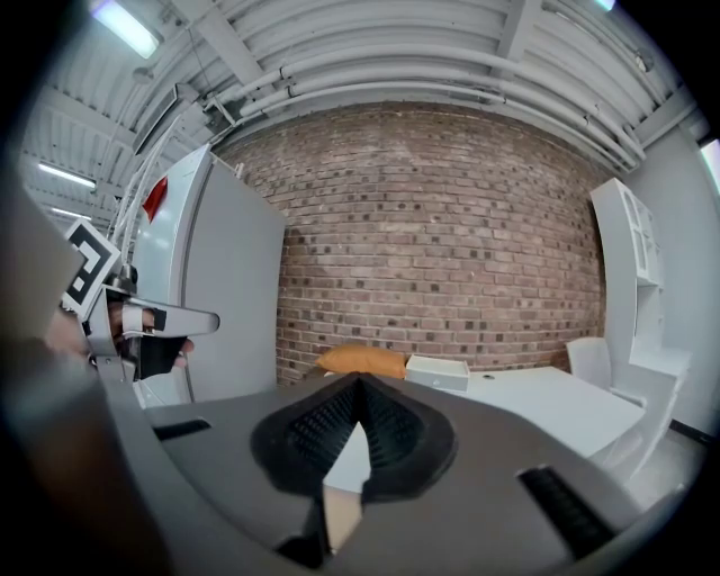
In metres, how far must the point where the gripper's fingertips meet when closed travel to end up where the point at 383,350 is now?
0.635

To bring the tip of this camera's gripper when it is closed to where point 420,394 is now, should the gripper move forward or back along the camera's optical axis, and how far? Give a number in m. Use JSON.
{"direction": "back", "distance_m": 0.026}

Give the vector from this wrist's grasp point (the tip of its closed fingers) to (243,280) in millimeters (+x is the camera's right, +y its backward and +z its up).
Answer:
(-465, -483, 81)

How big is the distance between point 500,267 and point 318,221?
993 mm

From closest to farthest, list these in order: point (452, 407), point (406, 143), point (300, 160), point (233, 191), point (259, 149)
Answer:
point (452, 407)
point (233, 191)
point (406, 143)
point (300, 160)
point (259, 149)

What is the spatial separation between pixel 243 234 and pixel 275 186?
2.073ft

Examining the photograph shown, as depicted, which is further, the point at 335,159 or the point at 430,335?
the point at 335,159

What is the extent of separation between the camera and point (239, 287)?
56.7cm

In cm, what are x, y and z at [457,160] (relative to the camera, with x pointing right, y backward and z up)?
(55.4, -79.1, 75.4)

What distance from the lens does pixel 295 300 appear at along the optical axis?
0.885m

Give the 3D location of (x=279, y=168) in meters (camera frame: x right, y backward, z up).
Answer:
(-0.584, -0.972, 0.834)

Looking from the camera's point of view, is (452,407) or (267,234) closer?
(452,407)

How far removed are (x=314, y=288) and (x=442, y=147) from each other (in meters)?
1.133

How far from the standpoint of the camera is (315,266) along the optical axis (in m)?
0.877

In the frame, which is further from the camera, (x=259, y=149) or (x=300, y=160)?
(x=259, y=149)

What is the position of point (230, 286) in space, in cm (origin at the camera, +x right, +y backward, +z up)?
(-48.0, -52.2, 0.5)

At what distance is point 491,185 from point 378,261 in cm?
80.8

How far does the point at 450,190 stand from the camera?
78.9 cm

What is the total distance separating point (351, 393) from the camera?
0.315 ft

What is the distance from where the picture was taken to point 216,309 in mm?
463

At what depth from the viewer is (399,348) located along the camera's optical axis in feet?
2.584

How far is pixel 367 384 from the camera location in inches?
3.85

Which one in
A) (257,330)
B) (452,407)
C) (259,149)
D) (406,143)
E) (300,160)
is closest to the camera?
(452,407)

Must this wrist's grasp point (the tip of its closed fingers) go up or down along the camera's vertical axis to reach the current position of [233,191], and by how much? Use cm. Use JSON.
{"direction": "up", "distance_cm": 39.7}

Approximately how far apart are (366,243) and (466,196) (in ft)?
2.004

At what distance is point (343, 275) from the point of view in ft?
2.791

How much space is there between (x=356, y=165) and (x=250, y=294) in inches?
35.27
